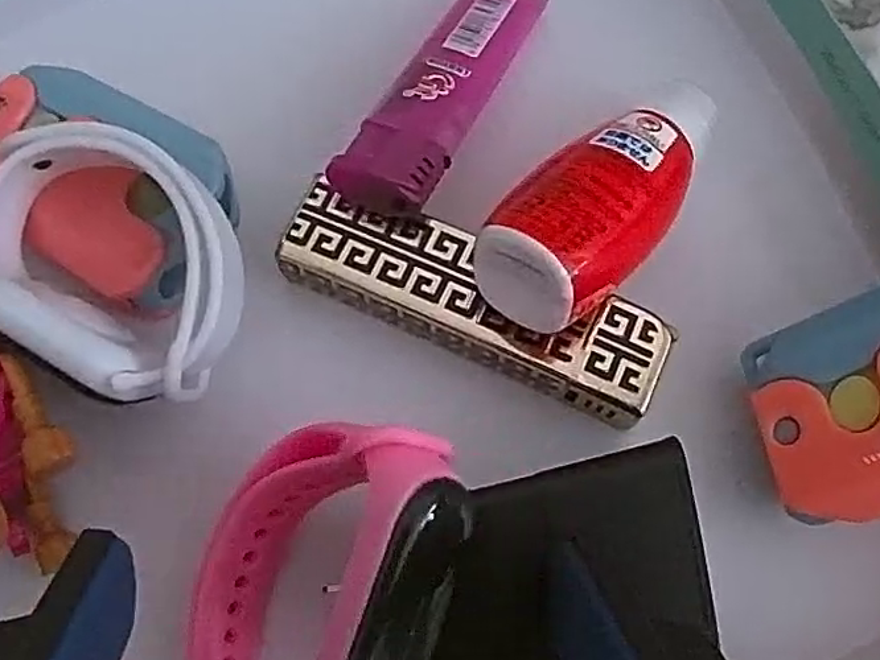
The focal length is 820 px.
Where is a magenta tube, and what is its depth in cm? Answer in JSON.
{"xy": [443, 100], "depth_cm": 16.2}
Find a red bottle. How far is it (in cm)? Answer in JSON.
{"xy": [588, 219], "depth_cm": 13.4}
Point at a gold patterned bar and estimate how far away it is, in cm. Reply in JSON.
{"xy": [456, 298], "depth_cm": 15.5}
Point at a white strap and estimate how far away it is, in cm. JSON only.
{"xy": [112, 272], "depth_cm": 16.2}
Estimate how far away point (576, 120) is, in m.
0.181
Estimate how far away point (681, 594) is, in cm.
11.9
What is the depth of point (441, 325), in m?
0.155
